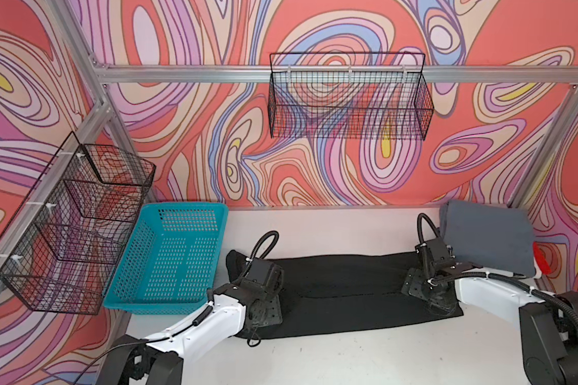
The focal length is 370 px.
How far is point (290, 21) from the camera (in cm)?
87.1
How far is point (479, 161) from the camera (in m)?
1.165
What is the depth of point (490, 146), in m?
1.129
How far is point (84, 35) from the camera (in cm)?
86.1
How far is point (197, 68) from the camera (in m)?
0.933
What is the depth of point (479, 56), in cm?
92.6
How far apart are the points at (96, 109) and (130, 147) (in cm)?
14.2
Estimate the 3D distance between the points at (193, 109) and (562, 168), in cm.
104.7
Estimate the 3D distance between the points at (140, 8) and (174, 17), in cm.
7.2
